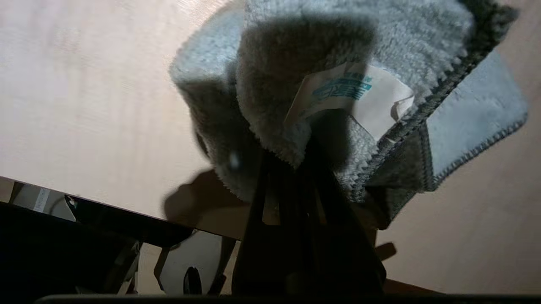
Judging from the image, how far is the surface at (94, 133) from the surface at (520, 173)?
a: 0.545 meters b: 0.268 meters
b
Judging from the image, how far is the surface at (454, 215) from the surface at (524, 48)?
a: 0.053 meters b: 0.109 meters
b
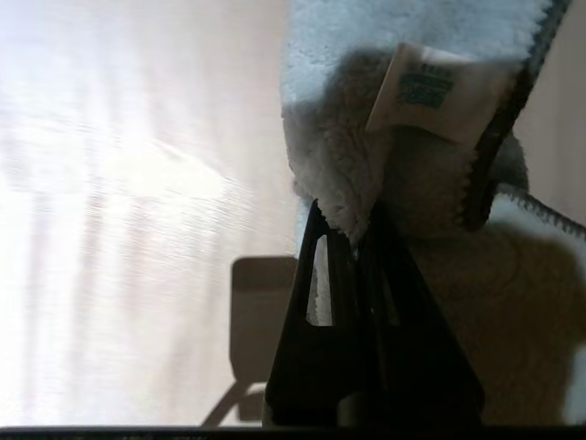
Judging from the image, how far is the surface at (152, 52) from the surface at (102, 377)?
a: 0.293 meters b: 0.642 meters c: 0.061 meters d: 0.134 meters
d
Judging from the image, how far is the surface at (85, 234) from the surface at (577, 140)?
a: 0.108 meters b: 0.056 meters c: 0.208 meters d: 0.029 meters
c
